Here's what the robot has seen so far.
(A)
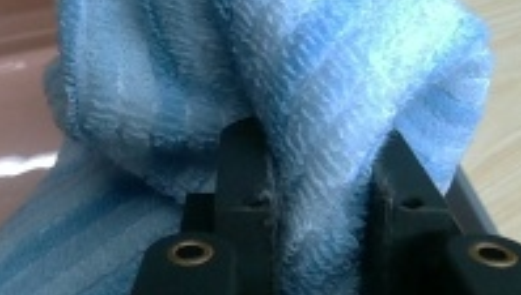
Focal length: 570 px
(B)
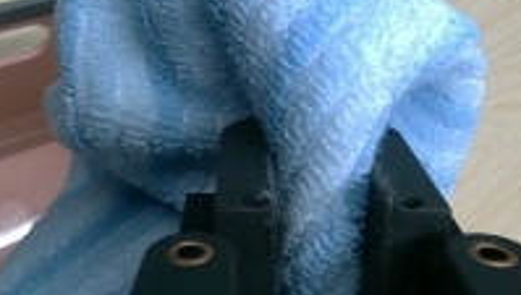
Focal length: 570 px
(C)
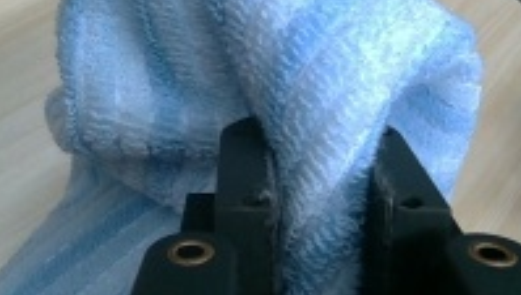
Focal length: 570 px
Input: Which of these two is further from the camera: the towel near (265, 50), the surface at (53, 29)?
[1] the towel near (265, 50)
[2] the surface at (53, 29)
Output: [2] the surface at (53, 29)
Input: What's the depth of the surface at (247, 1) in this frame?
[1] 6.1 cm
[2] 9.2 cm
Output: [2] 9.2 cm
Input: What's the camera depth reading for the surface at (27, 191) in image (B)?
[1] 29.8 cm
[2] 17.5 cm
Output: [1] 29.8 cm
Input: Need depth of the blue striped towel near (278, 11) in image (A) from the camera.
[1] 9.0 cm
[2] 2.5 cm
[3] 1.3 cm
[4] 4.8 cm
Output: [1] 9.0 cm
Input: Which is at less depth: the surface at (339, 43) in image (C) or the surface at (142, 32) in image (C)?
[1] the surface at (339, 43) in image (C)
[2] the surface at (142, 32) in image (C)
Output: [1] the surface at (339, 43) in image (C)
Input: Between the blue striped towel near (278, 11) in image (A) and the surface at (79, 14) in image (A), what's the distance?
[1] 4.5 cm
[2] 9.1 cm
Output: [1] 4.5 cm
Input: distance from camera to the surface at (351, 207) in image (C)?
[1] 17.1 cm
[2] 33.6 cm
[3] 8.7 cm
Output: [3] 8.7 cm
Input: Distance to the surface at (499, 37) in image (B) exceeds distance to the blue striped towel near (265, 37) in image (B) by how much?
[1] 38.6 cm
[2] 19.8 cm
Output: [1] 38.6 cm
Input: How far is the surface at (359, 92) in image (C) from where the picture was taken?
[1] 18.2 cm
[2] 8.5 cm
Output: [2] 8.5 cm
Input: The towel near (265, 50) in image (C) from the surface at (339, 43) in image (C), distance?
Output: 1.2 cm
